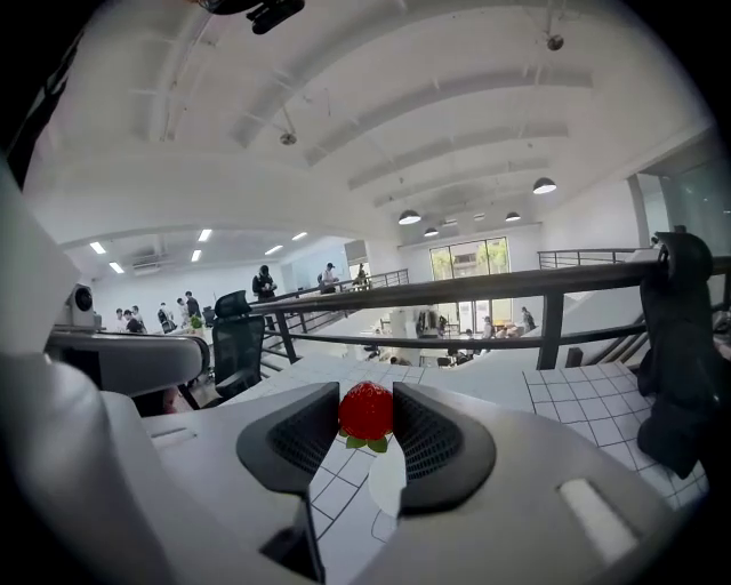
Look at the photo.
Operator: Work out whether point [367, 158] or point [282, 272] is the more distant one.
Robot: point [282, 272]
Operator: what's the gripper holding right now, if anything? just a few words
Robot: a red strawberry
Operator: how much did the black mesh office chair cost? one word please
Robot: unknown
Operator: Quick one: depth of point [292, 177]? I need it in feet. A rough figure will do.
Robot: 10
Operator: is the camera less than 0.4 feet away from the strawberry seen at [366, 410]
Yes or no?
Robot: yes
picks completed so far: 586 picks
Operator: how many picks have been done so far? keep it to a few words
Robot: 586 picks
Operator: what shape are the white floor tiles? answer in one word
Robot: square
